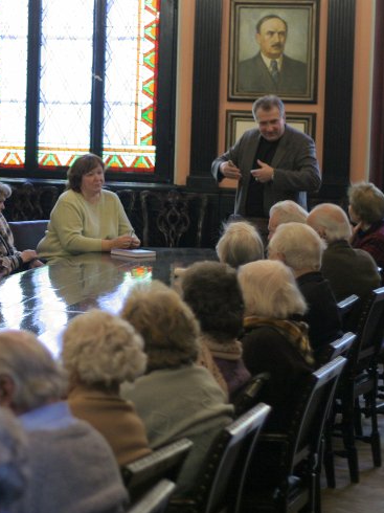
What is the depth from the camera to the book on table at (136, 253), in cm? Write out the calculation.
Edges: (110, 254), (156, 254)
Physical size across the line of sight ~ 29.1 cm
Size in pixels = 156 - 110 = 46 px
Focal length ~ 1270 px
Distance = focal length * physical size / size in pixels = 1270 * 29.1 / 46 = 803.4 cm
